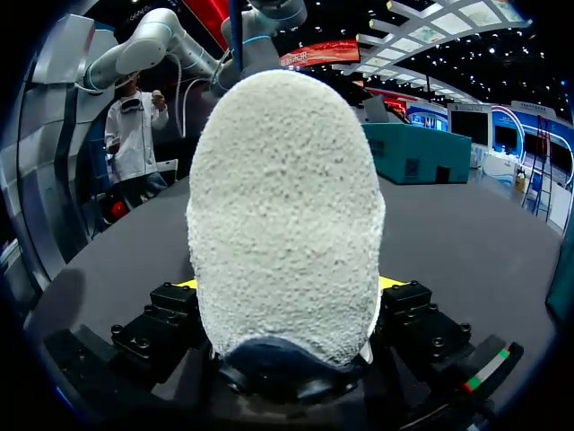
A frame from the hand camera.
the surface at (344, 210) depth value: 51 mm
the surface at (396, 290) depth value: 72 mm
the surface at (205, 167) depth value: 53 mm
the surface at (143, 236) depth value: 221 mm
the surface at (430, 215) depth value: 236 mm
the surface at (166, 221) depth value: 268 mm
